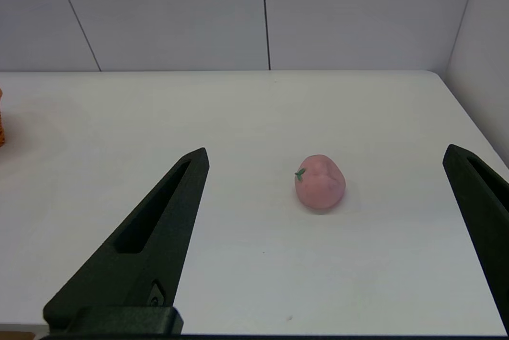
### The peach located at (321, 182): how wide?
It measures about 7.6 centimetres.

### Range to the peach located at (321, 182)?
44.0 centimetres, roughly.

